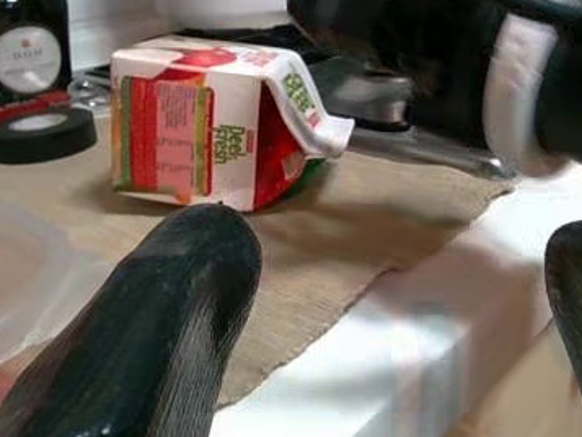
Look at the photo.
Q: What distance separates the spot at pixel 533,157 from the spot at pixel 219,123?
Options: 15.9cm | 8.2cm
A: 15.9cm
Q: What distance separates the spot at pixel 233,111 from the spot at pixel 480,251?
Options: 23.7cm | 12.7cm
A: 12.7cm
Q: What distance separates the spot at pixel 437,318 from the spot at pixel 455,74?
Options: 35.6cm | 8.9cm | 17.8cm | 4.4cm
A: 8.9cm
